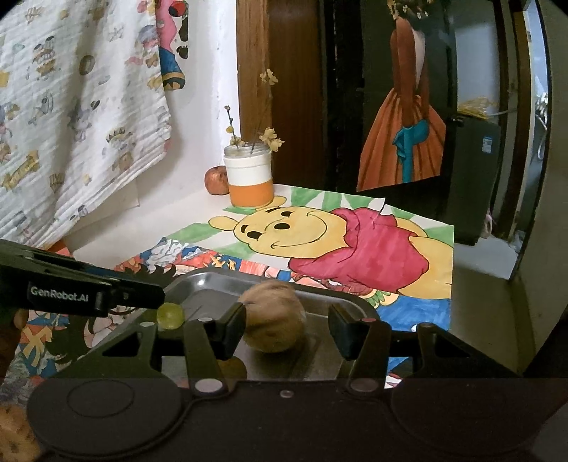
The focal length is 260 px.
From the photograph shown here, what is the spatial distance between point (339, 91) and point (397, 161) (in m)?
0.360

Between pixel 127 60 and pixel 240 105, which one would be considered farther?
pixel 240 105

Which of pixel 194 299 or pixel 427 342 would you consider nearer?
pixel 427 342

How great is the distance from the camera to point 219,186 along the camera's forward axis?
51.9 centimetres

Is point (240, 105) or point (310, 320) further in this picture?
point (240, 105)

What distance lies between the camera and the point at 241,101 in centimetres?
48.9

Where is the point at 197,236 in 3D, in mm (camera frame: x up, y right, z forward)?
(13, -132, 378)

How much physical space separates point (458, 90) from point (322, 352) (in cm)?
209.9

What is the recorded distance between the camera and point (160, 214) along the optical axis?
457mm

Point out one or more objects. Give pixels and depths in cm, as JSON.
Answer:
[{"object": "striped round melon", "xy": [273, 315], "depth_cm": 15.4}]

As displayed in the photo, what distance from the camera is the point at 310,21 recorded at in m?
0.483

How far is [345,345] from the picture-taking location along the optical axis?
0.333 feet

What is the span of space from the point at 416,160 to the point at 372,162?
0.281m

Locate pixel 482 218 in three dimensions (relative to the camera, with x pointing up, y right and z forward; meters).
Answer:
(0.179, 1.326, 1.433)

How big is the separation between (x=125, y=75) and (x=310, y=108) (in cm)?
43.5

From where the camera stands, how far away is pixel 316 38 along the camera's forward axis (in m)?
0.525

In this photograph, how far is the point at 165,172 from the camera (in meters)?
0.476

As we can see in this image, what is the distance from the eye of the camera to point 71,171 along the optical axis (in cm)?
29.9
